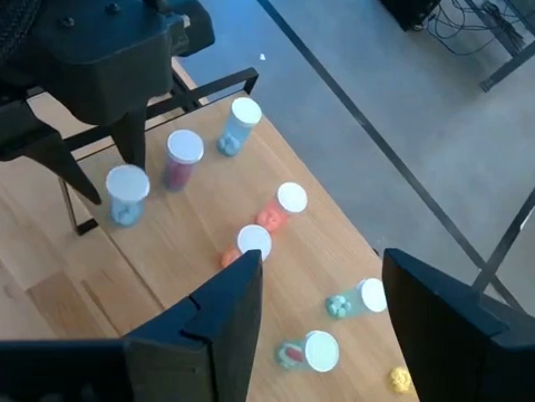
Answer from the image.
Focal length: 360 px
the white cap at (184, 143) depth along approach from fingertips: 17 centimeters
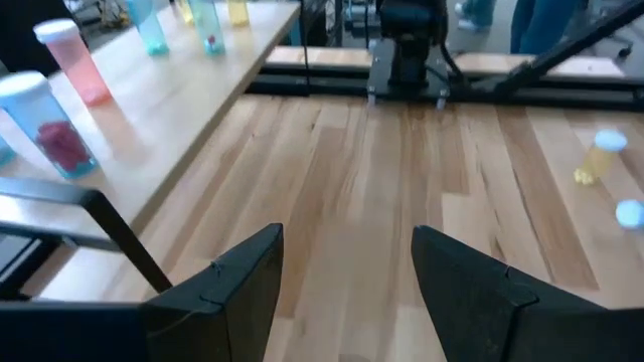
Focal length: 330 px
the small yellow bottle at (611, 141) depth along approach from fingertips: 23 centimeters
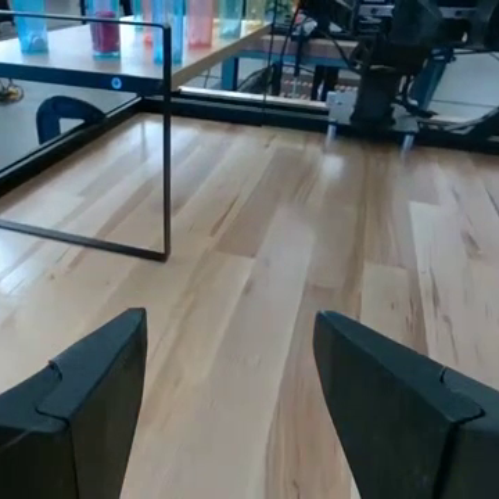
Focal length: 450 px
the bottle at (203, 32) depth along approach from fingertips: 37 centimeters
